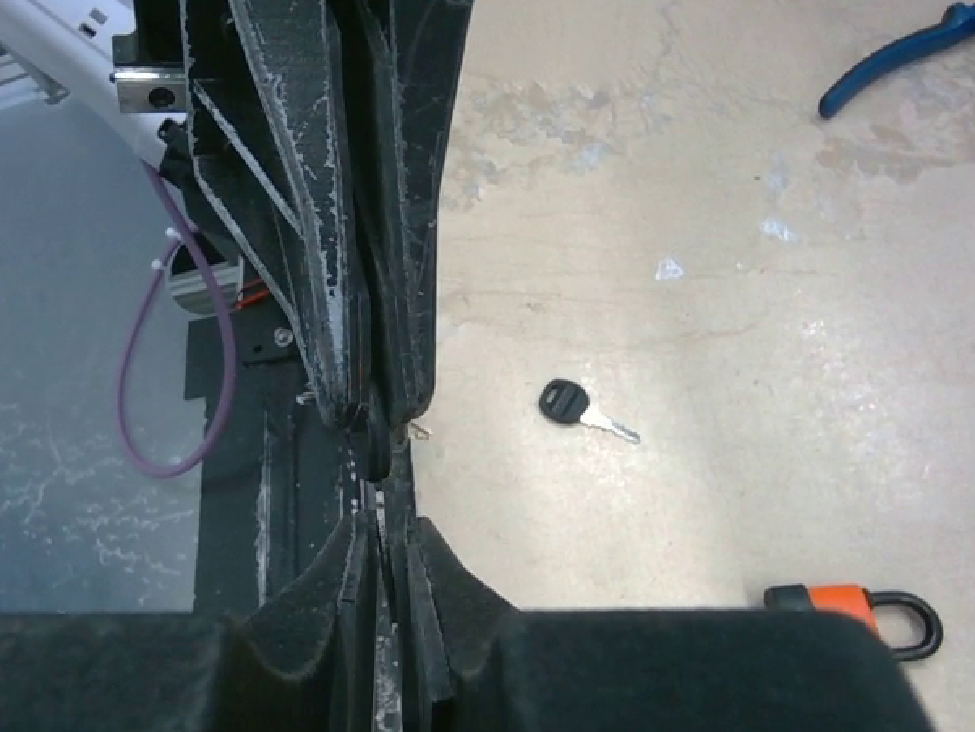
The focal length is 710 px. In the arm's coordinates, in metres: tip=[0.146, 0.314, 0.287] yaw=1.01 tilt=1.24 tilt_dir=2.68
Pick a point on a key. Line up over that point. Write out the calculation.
Key: pixel (564, 400)
Where the gripper would land: (527, 613)
Offset right in the image ≈ 0.032 m
Offset up in the image ≈ 0.123 m
Image right, in the arm's axes = (cos(yaw), sin(yaw)) = (cos(1.01), sin(1.01)) = (0.532, 0.847)
Image up, in the arm's axes = (-sin(yaw), cos(yaw)) = (-0.847, 0.532)
Move = offset right × image right + offset up × image up = 0.032 × (0.532, 0.847) + 0.123 × (-0.847, 0.532) = (-0.087, 0.093) m
Target = tip + move = (0.146, 0.314) + (-0.087, 0.093) = (0.059, 0.407) m
Distance to move = √((-0.087)² + 0.093²) = 0.127 m
Lined up before moving (within 0.02 m)? 0.127 ≥ 0.02, so no
